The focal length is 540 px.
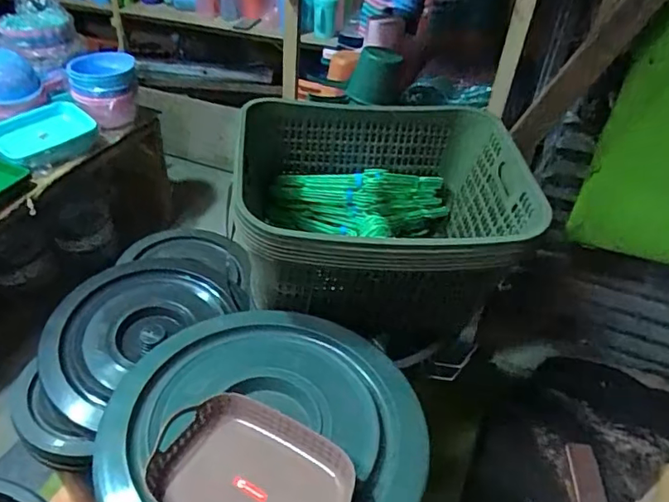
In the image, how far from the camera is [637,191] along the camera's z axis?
1.305 m

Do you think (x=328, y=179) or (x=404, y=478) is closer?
(x=404, y=478)

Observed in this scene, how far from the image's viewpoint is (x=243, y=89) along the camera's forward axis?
234.6 centimetres

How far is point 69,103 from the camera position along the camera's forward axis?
1639mm

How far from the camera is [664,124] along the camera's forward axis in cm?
122.4

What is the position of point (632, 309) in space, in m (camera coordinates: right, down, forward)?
(0.828, 0.163, 1.575)

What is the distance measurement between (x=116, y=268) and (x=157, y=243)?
139 mm

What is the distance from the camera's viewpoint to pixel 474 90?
4.594 ft

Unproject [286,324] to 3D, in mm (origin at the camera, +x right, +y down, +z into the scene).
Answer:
(-87, 133, 971)

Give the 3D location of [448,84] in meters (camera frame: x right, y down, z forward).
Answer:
(0.293, -0.433, 1.424)

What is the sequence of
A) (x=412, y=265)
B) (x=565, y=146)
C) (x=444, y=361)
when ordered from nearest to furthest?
(x=412, y=265)
(x=444, y=361)
(x=565, y=146)

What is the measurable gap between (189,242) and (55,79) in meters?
0.751

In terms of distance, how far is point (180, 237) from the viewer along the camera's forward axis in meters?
1.435

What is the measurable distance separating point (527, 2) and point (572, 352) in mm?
1008

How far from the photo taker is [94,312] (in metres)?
1.174

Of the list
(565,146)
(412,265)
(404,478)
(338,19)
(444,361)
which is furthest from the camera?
(338,19)

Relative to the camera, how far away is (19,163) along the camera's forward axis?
4.687ft

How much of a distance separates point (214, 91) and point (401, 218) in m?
1.427

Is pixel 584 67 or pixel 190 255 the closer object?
pixel 584 67

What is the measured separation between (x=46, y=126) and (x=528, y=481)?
1765 millimetres

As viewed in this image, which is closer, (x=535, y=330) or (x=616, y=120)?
(x=616, y=120)

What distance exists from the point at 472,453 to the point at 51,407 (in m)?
1.106

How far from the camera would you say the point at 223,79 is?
7.743 feet
